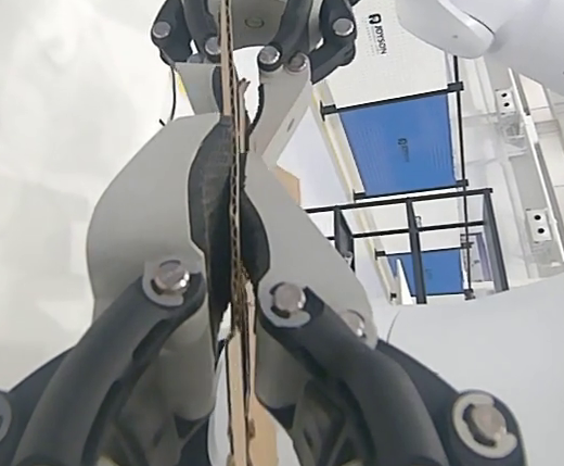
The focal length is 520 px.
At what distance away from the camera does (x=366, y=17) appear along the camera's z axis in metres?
3.576

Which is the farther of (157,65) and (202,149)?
(157,65)

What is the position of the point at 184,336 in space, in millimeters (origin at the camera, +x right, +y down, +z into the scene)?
(-16, 17, 87)

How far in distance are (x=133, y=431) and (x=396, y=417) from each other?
0.039 metres

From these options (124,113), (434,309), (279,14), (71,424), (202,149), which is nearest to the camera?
(71,424)

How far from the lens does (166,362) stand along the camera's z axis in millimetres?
86

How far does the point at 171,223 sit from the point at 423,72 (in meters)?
4.240

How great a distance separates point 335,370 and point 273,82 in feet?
0.457

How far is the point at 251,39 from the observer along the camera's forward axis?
0.732 feet

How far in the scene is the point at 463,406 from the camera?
0.265ft

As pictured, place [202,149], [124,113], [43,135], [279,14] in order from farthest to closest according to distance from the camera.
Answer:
[124,113], [43,135], [279,14], [202,149]

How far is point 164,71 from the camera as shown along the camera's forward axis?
0.559 metres

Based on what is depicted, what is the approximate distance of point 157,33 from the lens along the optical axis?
0.206 metres

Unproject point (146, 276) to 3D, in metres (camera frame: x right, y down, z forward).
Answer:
(-0.022, 0.007, 0.087)

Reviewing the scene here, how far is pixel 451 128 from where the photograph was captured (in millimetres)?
4420

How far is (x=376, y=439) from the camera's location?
72 mm

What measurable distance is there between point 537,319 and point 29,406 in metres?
0.453

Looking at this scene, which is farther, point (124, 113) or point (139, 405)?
point (124, 113)

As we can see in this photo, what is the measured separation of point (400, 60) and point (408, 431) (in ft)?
13.618

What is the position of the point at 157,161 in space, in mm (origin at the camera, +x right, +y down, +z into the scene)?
(-27, -16, 112)

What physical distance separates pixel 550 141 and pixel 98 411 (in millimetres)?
6008

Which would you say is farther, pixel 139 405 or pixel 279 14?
pixel 279 14

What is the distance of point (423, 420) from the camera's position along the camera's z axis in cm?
7.6
